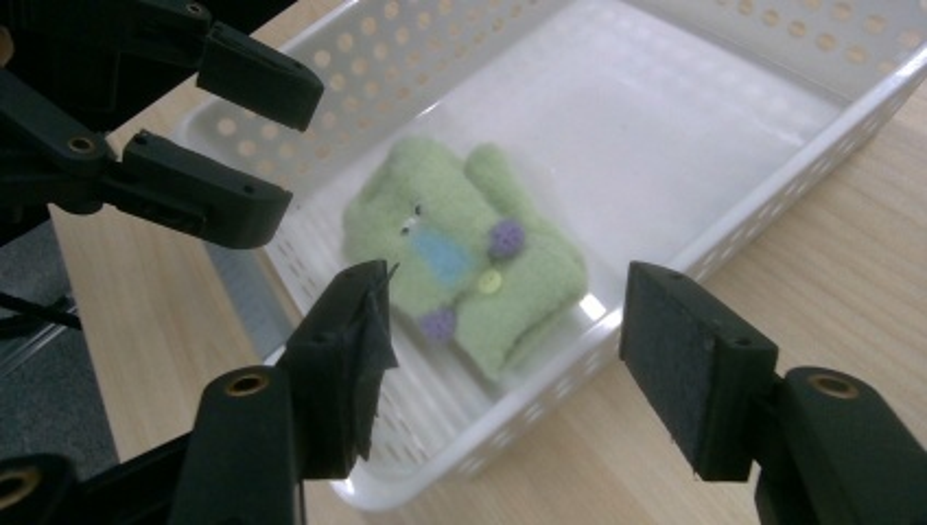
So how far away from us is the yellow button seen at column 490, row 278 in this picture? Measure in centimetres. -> 19.9 centimetres from the camera.
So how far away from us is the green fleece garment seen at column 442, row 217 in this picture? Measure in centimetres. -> 19.8 centimetres from the camera.
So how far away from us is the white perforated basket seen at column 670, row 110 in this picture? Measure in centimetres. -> 25.5 centimetres from the camera.
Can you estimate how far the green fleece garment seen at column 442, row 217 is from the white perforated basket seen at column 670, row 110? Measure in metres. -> Estimated: 0.147 metres.
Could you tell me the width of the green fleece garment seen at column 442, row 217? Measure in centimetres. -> Roughly 10.3 centimetres.
